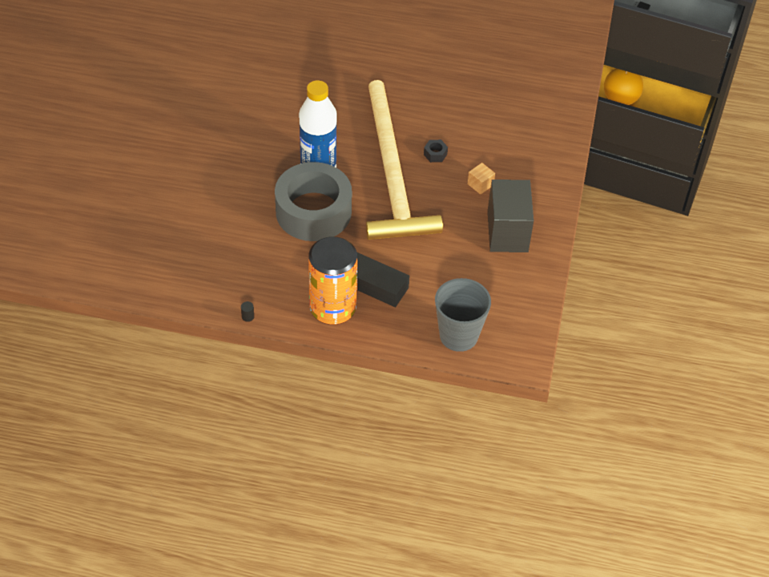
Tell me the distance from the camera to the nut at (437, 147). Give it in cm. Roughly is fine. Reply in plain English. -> About 225 centimeters from the camera.
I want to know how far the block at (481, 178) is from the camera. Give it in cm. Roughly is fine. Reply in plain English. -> That's 219 centimeters.
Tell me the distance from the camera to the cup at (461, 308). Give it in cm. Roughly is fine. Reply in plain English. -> It's roughly 204 centimeters from the lens.
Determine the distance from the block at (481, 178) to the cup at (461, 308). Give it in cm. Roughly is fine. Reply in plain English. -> Straight line: 25 centimeters.
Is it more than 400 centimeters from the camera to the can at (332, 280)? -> Nope
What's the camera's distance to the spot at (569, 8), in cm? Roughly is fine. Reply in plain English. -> It's roughly 247 centimeters from the lens.
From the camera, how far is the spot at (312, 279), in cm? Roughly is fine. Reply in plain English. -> Estimated at 199 centimeters.
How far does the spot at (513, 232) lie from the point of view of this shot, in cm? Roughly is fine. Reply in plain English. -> Roughly 210 centimeters.
